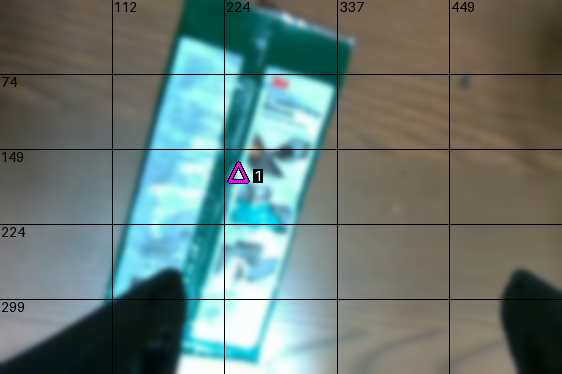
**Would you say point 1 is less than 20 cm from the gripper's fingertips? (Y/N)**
N

